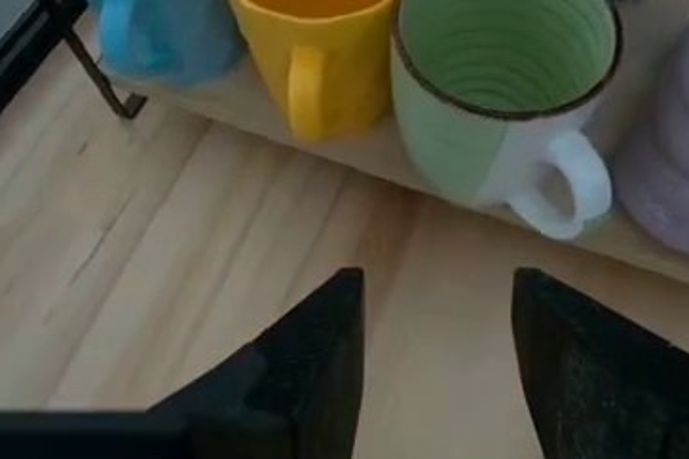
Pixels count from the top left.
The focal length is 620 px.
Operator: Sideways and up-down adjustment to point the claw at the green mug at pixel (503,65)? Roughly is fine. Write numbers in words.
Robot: forty-one millimetres to the right; fifteen millimetres up
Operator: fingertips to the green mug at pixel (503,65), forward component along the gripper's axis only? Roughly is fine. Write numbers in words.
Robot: one hundred ninety-five millimetres
